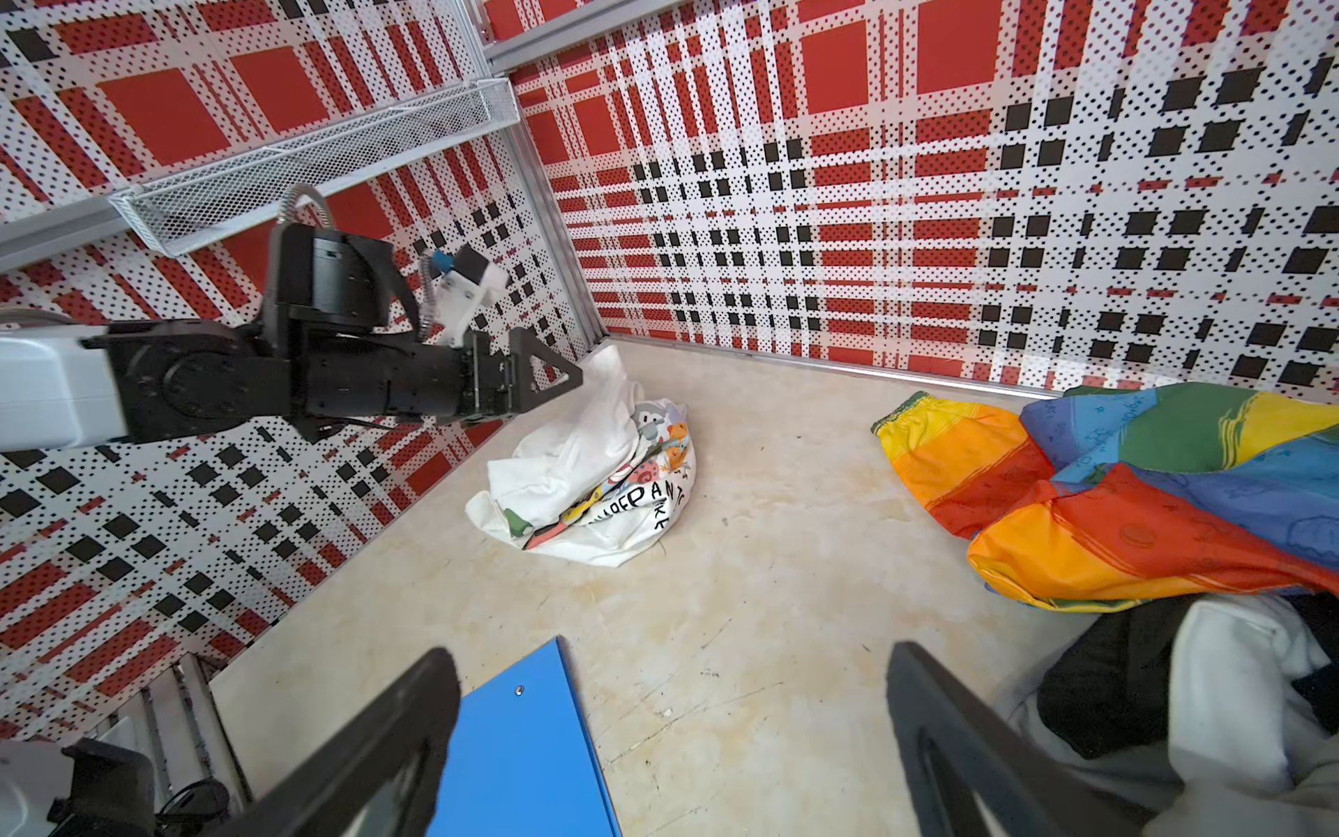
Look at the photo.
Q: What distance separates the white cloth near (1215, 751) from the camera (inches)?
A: 9.4 in
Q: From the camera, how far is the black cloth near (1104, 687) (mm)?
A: 278 mm
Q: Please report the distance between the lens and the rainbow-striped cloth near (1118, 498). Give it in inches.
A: 10.0 in
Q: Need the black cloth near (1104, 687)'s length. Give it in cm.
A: 9.1 cm
